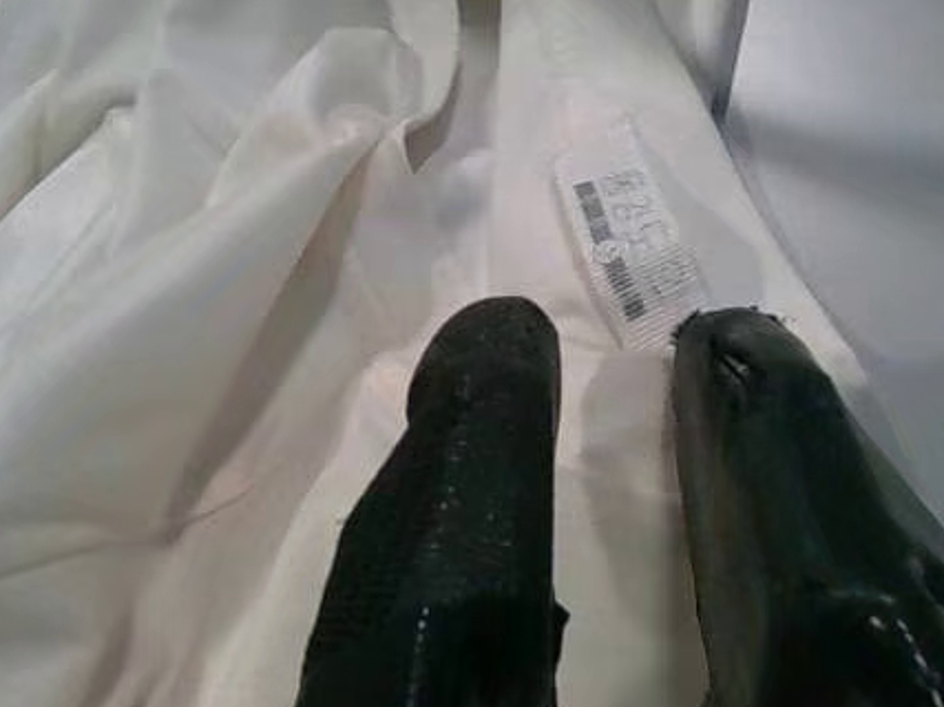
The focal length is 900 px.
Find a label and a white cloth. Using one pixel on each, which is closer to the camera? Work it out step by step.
Label: pixel (642, 275), depth ≈ 12.4 cm
White cloth: pixel (288, 60), depth ≈ 17.3 cm
Comparison: 12.4 < 17.3
Answer: label
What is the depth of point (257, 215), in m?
0.14
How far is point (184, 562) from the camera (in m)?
0.12
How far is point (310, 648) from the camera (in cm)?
6.2
